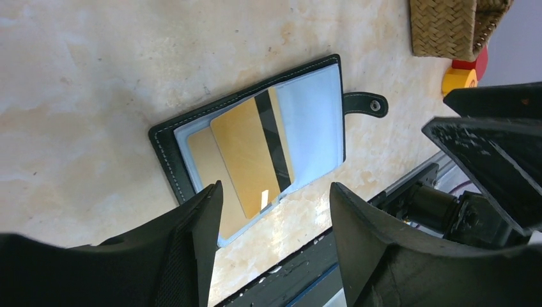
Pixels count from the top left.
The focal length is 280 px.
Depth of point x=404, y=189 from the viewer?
422 mm

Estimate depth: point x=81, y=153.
132 mm

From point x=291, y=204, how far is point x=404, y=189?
245 mm

